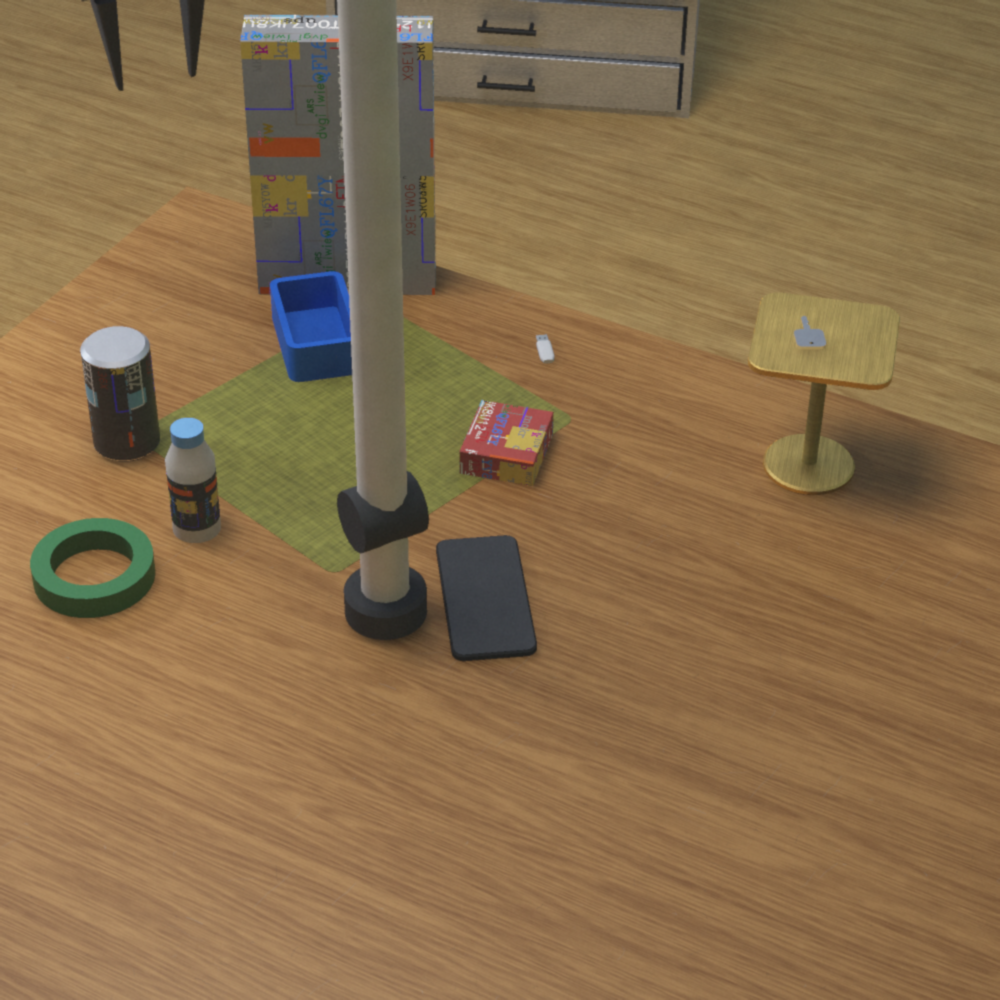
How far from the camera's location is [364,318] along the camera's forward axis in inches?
70.53

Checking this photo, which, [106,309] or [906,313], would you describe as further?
[906,313]

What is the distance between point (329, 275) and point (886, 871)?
0.924 meters

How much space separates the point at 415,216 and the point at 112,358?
15.72 inches

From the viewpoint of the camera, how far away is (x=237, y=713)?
6.337 feet

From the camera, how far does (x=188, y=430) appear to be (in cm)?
203.9

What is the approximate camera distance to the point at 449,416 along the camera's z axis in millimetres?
2253

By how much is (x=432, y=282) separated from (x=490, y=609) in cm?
51.2

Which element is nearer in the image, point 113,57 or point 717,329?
point 113,57

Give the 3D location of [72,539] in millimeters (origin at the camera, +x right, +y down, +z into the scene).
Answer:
(-398, 37, 2075)

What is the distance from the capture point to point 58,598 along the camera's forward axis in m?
2.013

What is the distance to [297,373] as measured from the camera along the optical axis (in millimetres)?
2287

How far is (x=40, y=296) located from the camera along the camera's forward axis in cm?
351.5

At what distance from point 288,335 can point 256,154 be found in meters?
0.193

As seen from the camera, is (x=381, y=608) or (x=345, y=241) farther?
(x=345, y=241)

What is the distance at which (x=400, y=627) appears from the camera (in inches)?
78.43

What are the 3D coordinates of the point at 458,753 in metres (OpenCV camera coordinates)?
(-0.035, 0.216, 1.898)
